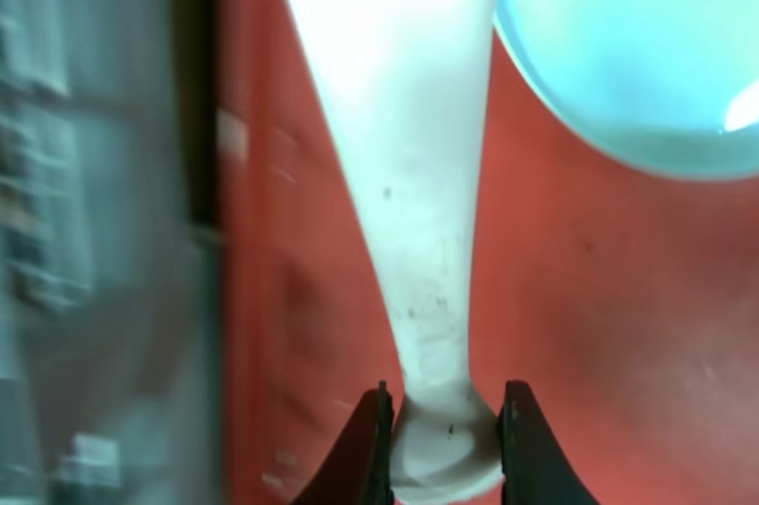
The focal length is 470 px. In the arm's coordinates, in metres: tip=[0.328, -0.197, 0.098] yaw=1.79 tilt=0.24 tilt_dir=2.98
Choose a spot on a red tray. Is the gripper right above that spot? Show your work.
Red tray: at (694, 304)
Where the gripper would land: (444, 412)
Gap right in the picture ≈ 0.124 m
Gap up in the picture ≈ -0.020 m, ignoring height (the point only appears above the landing spot because of the viewpoint)
Picture right, in the arm's axes = (cos(yaw), sin(yaw)) = (cos(1.79), sin(1.79)) = (-0.217, 0.976)
Picture up, in the arm's axes = (-sin(yaw), cos(yaw)) = (-0.976, -0.217)
Move = gap right * picture right + gap up * picture up = 0.124 * (-0.217, 0.976) + (-0.020) * (-0.976, -0.217) = (-0.007, 0.125) m
Target = tip + move = (0.328, -0.197) + (-0.007, 0.125) = (0.321, -0.072) m
Distance to move = sqrt((-0.007)^2 + 0.125^2) = 0.125 m
Lined up (within 0.02 m)? 0.125 >= 0.02, so no
